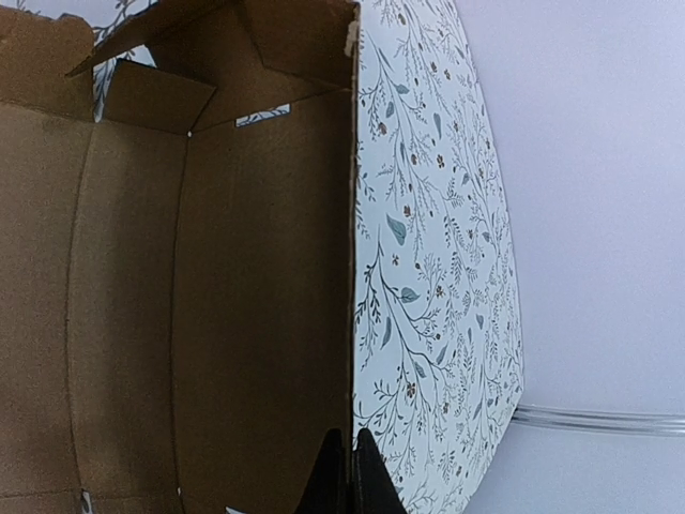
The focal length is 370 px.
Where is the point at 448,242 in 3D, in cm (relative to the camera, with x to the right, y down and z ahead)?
(11.6, -1.3, 39.3)

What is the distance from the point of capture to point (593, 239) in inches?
19.71

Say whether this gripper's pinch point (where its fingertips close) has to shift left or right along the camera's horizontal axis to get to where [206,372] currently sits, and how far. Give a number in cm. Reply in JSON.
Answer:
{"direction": "left", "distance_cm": 6.6}

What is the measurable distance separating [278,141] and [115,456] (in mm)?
167

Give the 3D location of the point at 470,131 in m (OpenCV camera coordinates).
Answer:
(0.177, -0.173, 0.472)

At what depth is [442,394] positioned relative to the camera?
0.375 metres

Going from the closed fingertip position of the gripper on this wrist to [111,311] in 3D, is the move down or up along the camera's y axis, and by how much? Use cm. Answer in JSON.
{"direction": "up", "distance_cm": 2.7}

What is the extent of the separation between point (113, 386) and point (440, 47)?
50.1 centimetres

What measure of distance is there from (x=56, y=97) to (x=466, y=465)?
56.9cm

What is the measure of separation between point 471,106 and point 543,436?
63.5cm

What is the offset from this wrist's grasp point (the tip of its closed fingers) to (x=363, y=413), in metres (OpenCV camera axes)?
(0.014, 0.074, 0.179)

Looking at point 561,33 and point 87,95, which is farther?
point 561,33

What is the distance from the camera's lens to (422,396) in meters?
0.340

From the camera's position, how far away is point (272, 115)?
0.482 ft

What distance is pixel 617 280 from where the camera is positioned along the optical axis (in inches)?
19.36

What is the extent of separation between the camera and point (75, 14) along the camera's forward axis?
0.392ft

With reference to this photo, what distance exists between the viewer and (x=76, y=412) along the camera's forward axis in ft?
0.403

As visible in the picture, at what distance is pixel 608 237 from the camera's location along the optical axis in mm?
483

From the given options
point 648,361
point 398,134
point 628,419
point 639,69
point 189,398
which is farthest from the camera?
point 628,419

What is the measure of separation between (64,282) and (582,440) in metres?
0.808

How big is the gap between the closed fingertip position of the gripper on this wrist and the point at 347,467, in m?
0.021

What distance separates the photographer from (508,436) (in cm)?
63.4

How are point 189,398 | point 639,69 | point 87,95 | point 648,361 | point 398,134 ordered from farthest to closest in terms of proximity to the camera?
point 648,361
point 639,69
point 398,134
point 189,398
point 87,95

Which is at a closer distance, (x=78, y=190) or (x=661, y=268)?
(x=78, y=190)

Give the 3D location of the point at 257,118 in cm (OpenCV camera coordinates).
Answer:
(-3.8, -6.0, 15.1)

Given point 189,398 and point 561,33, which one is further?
point 561,33

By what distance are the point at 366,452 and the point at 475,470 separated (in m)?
0.522
